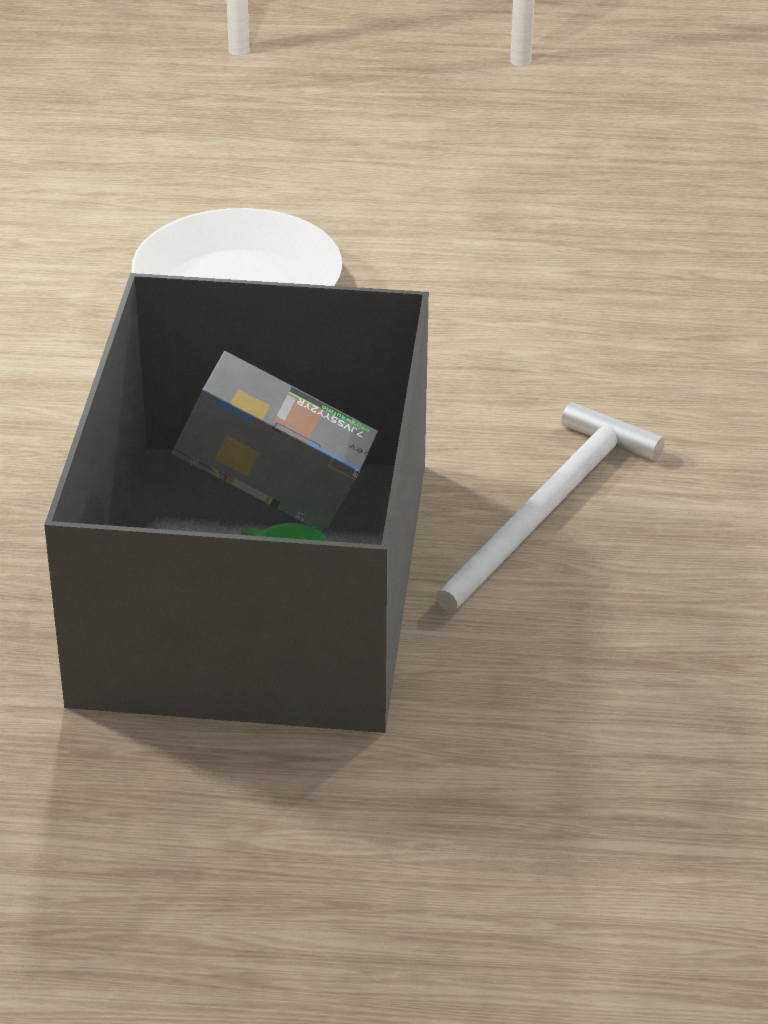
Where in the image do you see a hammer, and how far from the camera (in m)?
(550, 495), 2.402 m

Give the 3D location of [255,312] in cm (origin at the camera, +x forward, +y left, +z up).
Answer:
(236.8, 12.9, 20.0)

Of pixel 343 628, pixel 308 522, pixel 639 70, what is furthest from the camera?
pixel 639 70

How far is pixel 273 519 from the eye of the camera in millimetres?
2402

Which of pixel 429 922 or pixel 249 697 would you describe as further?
pixel 249 697

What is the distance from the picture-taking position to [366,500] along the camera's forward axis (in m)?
2.43

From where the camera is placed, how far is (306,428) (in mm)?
2216

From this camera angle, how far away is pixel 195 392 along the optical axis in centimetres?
243.9

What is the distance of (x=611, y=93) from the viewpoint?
3.10 m

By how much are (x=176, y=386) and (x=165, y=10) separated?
3.319ft

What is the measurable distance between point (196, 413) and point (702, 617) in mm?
529

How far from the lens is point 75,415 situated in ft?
8.34

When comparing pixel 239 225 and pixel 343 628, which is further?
pixel 239 225

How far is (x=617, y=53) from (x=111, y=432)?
1.19m

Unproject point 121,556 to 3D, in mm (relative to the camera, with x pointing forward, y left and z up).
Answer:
(2065, 230, -39)

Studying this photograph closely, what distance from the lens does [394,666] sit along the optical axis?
222.4cm

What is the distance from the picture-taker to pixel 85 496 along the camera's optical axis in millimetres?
2192

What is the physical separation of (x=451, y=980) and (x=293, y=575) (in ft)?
1.23
